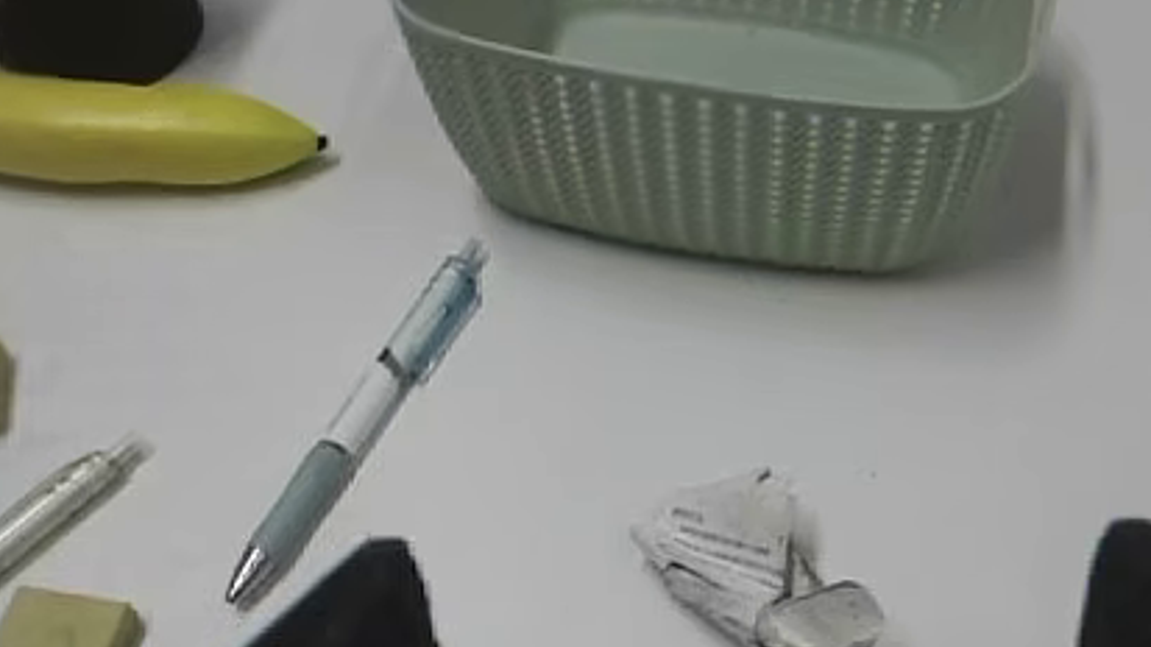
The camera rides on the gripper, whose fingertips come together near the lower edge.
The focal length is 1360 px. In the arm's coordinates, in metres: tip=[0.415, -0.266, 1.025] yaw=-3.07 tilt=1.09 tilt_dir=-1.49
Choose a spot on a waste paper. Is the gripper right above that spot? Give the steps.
Waste paper: pixel (765, 575)
Where the gripper would land: below the picture
Offset right in the picture ≈ 0.001 m
Offset up in the picture ≈ 0.129 m
Picture right, in the arm's axes = (cos(yaw), sin(yaw)) = (cos(-3.07), sin(-3.07)) = (-0.997, -0.072)
Picture up, in the arm's axes = (-sin(yaw), cos(yaw)) = (0.072, -0.997)
Move = offset right × picture right + offset up × picture up = 0.001 × (-0.997, -0.072) + 0.129 × (0.072, -0.997) = (0.008, -0.129) m
New position = tip + move = (0.415, -0.266) + (0.008, -0.129) = (0.423, -0.395) m
Distance to move = √(0.008² + (-0.129)²) = 0.129 m
Lined up (within 0.02 m)? 0.129 ≥ 0.02, so no
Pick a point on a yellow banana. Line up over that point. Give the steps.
Yellow banana: pixel (90, 129)
Where the gripper would land: below the picture
Offset right in the picture ≈ -0.222 m
Offset up in the picture ≈ 0.295 m
Picture right, in the arm's axes = (cos(yaw), sin(yaw)) = (cos(-3.07), sin(-3.07)) = (-0.997, -0.072)
Picture up, in the arm's axes = (-sin(yaw), cos(yaw)) = (0.072, -0.997)
Move = offset right × picture right + offset up × picture up = -0.222 × (-0.997, -0.072) + 0.295 × (0.072, -0.997) = (0.243, -0.278) m
New position = tip + move = (0.415, -0.266) + (0.243, -0.278) = (0.658, -0.544) m
Distance to move = √(0.243² + (-0.278)²) = 0.369 m
Lined up before the move (within 0.02 m)? 0.369 ≥ 0.02, so no
